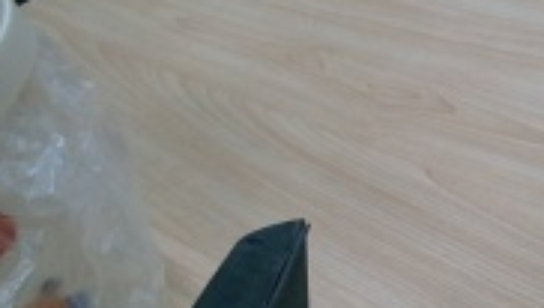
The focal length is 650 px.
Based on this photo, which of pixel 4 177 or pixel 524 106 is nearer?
pixel 4 177

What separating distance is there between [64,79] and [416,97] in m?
0.20

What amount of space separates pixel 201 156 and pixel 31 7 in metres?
0.31

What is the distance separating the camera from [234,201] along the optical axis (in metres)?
0.34

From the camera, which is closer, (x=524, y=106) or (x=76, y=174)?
(x=76, y=174)

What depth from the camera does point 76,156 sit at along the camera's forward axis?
22.6 cm

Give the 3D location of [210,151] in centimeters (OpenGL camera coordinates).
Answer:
(-3.2, 0.1, -38.1)

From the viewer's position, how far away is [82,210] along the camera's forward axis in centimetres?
21.9

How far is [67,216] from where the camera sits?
0.710 ft

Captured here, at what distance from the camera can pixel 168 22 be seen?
0.53 metres

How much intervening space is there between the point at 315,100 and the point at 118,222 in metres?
0.19

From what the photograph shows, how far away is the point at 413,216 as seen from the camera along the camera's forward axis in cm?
29.7

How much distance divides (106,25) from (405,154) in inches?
11.85

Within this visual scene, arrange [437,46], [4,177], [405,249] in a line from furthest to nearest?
1. [437,46]
2. [405,249]
3. [4,177]

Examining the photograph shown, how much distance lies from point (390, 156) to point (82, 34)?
30.2 cm

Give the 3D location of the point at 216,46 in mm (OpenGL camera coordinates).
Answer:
(-35, 73, -476)

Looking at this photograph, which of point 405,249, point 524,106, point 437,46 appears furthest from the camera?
point 437,46

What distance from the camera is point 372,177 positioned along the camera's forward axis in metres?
0.33

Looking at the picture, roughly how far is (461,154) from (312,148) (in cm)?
8.2

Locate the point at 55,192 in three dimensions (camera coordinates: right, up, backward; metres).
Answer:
(-0.064, -0.013, -0.214)

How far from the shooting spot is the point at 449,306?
25.2 centimetres

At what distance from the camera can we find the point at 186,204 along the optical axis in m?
0.35

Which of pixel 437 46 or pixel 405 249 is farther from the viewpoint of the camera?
pixel 437 46
